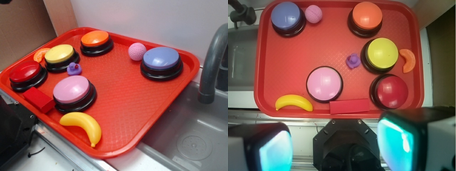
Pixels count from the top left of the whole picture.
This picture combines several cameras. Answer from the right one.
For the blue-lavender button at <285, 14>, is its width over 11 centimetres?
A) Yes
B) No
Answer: B
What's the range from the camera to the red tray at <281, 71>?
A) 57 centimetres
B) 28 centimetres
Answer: B
